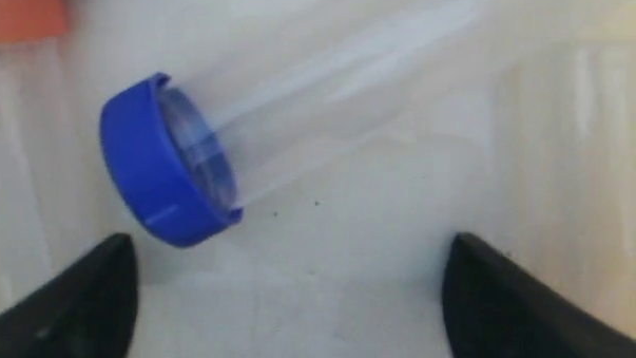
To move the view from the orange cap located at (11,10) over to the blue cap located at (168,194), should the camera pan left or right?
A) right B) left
A
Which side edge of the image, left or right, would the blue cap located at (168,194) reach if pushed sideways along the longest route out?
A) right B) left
A
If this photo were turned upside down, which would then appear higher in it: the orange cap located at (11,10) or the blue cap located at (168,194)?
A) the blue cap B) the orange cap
A
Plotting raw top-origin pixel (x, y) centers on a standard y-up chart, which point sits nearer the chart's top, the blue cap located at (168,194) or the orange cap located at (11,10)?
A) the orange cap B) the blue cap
B
